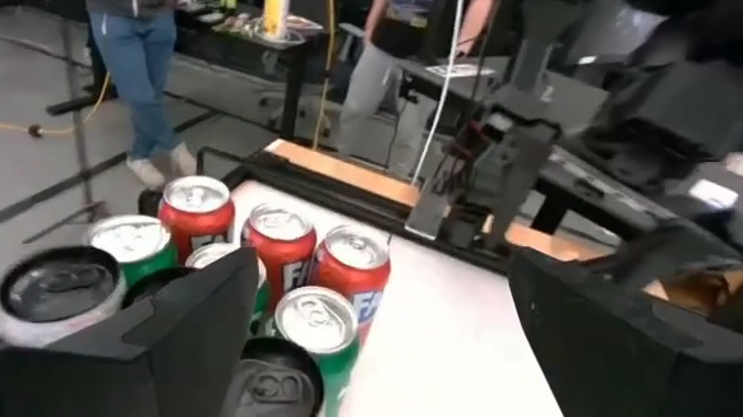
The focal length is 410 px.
Query: The red cans at 281,245: still ahead of the fingertips after they advance 30cm in the direction they face? Yes or no?
Result: No
Query: The red cans at 281,245 is on the left or the right of the end effector? Tell me briefly.
Result: For the red cans at 281,245, it's left.
